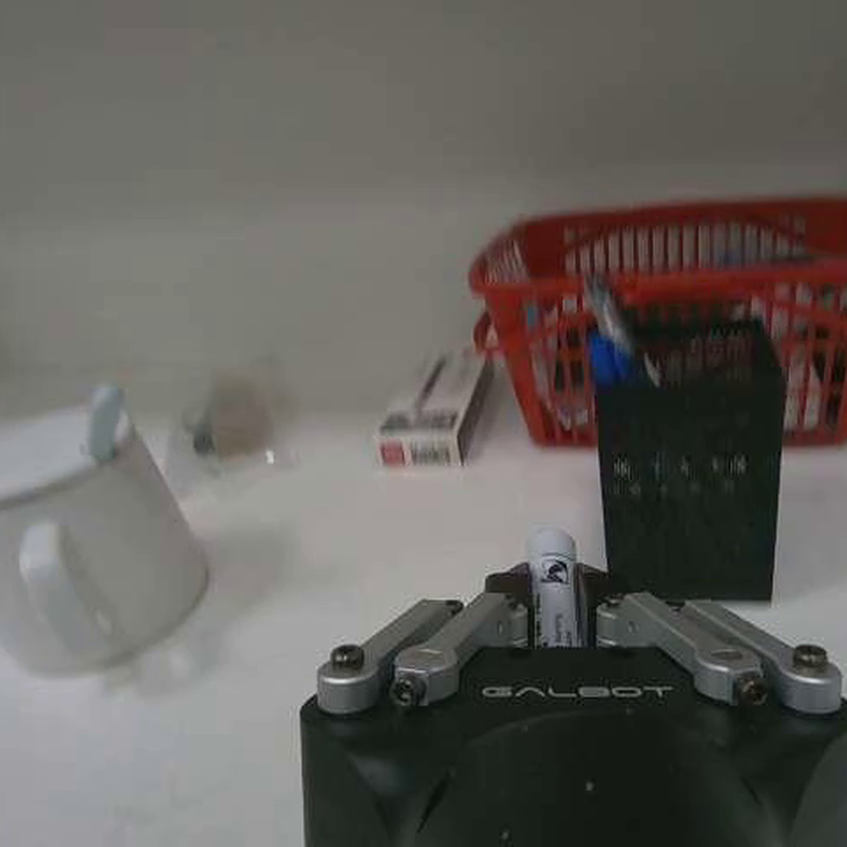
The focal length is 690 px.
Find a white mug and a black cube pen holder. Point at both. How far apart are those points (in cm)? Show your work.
White mug: pixel (71, 553), depth ≈ 27.4 cm
Black cube pen holder: pixel (692, 454), depth ≈ 26.4 cm
Gap across the image ≈ 24.8 cm
Depth gap = 27.4 − 26.4 = 1.0 cm
Straight-line distance = √(gap across the image² + depth gap²) = √(24.8² + 1.0²) = 24.8 cm
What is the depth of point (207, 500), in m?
0.426
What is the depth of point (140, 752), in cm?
26.5
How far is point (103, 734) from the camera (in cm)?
27.5
